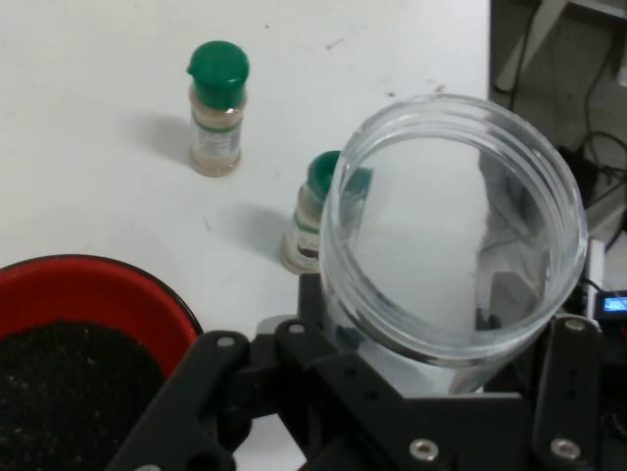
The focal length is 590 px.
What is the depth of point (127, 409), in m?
0.331
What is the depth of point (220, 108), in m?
0.376
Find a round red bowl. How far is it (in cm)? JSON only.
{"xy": [44, 289], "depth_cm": 33.8}
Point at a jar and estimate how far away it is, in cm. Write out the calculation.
Location: (218, 66)
Opposite edges: (191, 108), (243, 108)
Span in pixels = 243 - 191 = 52 px
Physical span ≈ 3.3 cm
Depth = focal length · physical span / span in pixels = 590 · 3.3 / 52 = 37.4 cm
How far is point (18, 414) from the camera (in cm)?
30.6
